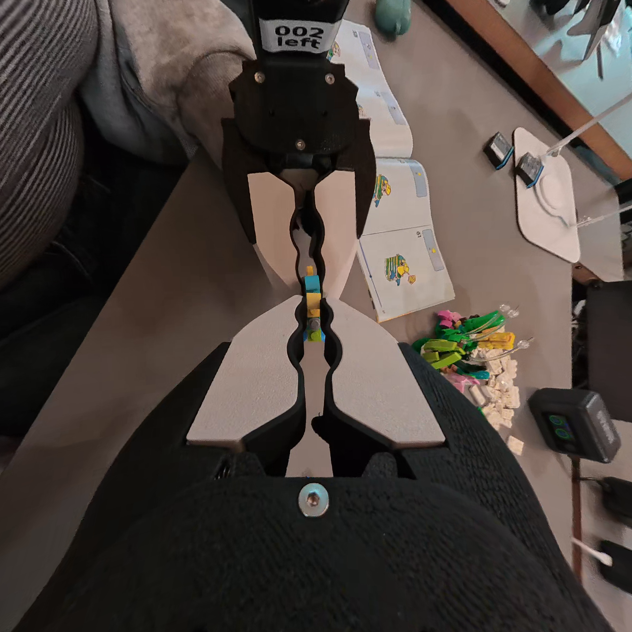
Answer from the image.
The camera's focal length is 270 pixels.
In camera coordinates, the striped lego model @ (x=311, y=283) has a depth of 5.8 in.
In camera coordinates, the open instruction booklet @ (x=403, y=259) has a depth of 12.4 in.
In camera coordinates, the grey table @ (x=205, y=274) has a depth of 8.8 in.
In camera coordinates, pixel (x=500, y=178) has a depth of 16.9 in.
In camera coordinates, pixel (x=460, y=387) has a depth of 10.2 in.
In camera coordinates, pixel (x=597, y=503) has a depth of 14.8 in.
